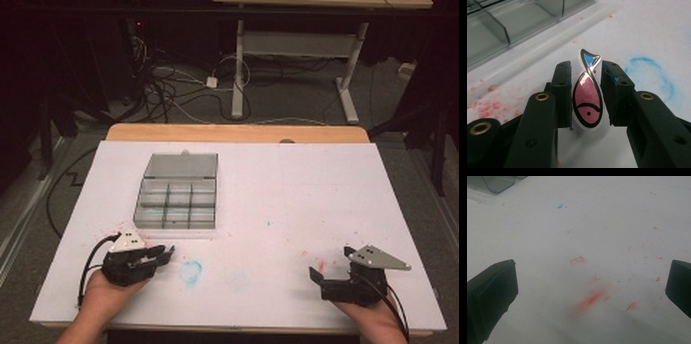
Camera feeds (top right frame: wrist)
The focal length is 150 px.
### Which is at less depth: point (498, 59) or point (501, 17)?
point (498, 59)

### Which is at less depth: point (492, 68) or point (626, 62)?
point (492, 68)

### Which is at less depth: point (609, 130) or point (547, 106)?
point (547, 106)

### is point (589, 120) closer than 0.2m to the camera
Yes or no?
Yes.

